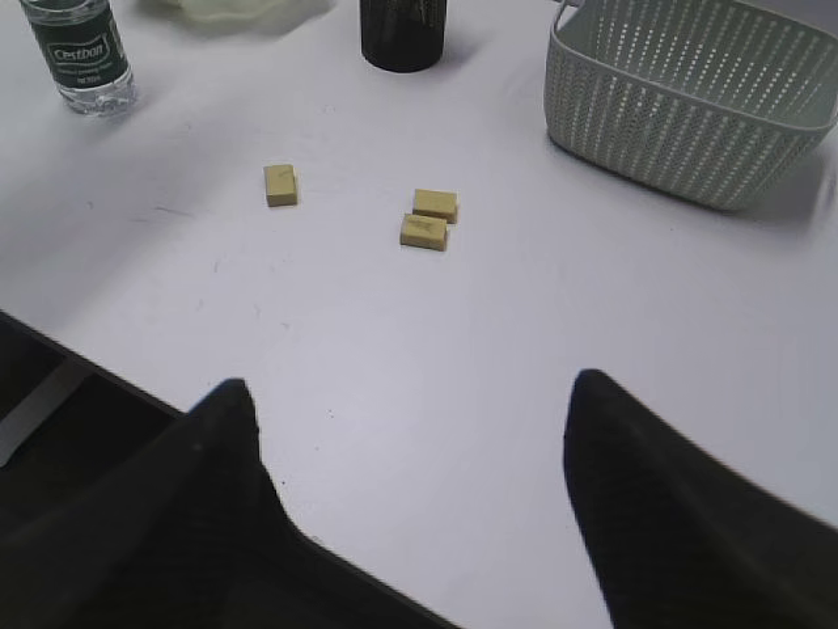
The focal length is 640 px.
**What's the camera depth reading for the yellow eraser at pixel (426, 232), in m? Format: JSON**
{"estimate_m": 0.443}

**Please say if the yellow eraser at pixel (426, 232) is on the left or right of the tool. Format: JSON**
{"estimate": "right"}

